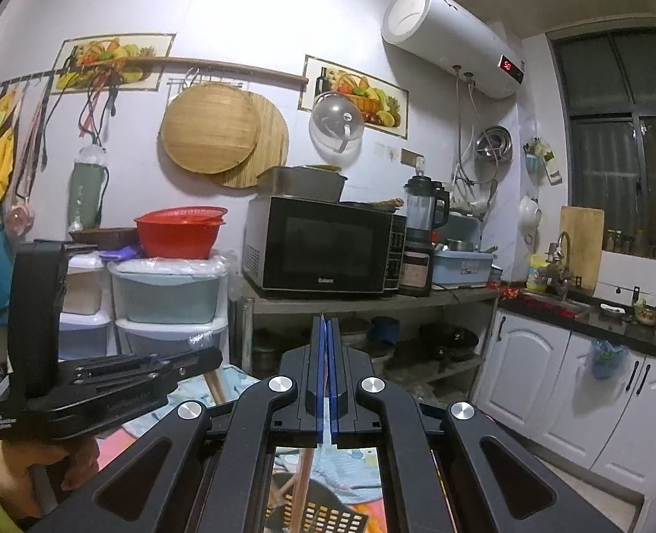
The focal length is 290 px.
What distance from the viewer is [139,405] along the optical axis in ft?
0.38

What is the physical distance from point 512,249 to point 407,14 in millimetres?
1386

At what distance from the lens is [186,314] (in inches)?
28.47

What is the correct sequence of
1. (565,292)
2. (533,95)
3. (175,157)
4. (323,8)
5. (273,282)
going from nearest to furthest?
(273,282) < (175,157) < (323,8) < (565,292) < (533,95)

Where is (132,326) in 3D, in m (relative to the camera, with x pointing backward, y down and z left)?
(-0.654, 0.170, 0.538)

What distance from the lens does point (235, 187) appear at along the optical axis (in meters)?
1.01

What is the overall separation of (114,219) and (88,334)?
44.8 centimetres

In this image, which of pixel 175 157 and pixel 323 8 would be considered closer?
pixel 175 157

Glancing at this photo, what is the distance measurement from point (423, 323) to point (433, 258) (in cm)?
62.2

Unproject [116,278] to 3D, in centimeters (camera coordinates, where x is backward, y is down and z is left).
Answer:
(-64.0, 4.0, 58.0)

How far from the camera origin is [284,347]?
1.09 metres

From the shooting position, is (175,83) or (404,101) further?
(404,101)

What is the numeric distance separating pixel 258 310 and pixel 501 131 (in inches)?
63.50

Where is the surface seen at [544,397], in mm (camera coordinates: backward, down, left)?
(-941, 611, -989)

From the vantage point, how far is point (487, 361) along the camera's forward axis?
127.8 centimetres

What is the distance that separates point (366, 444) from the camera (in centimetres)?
6.8

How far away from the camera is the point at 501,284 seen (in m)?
1.39

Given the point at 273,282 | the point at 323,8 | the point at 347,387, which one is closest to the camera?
the point at 347,387

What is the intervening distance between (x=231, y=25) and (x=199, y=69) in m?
0.27

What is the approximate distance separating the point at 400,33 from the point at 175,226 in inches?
51.40

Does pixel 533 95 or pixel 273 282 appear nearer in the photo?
pixel 273 282

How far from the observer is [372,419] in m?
0.07

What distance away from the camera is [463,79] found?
122.9cm
